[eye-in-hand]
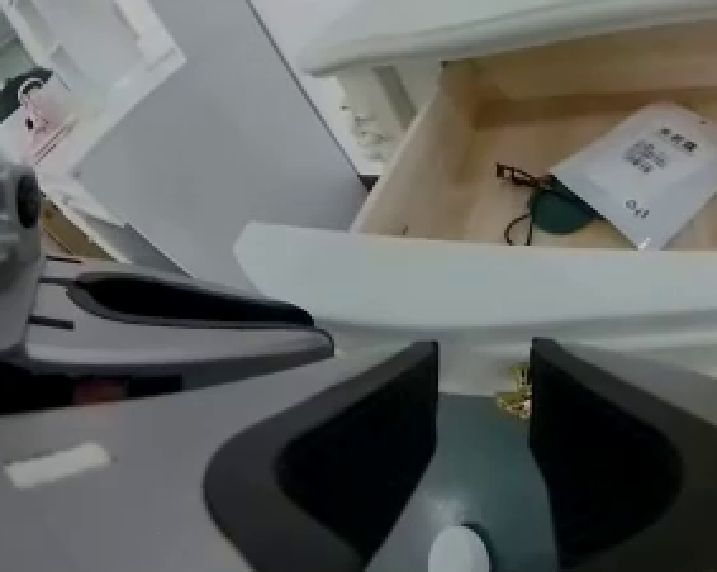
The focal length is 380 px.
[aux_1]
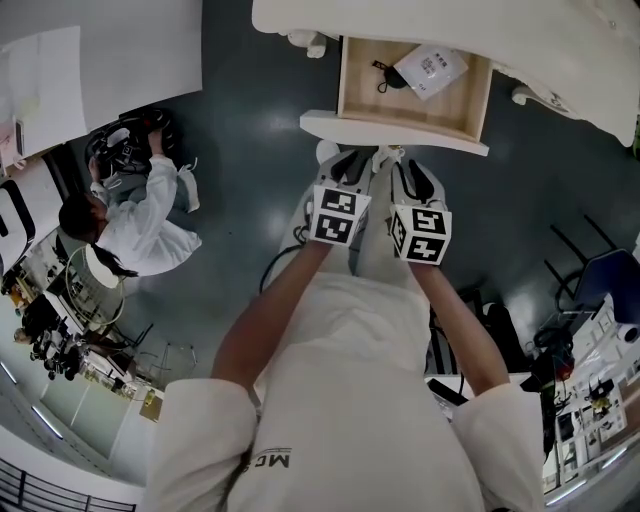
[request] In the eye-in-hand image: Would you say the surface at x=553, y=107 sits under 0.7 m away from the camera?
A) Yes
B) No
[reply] A
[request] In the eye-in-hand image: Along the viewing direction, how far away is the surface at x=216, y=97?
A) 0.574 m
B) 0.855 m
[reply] B
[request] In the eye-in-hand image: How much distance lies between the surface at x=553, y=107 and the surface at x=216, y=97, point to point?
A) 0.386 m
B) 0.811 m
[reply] B
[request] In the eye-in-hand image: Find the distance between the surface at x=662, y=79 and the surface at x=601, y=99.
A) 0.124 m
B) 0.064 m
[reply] B
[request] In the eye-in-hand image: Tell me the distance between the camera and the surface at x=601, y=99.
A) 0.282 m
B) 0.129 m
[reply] A
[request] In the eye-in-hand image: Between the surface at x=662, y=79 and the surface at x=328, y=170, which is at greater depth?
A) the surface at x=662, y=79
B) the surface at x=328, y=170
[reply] B
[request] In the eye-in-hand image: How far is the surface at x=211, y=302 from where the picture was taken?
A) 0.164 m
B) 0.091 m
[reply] A
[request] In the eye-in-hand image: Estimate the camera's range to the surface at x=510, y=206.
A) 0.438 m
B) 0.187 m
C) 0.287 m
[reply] C
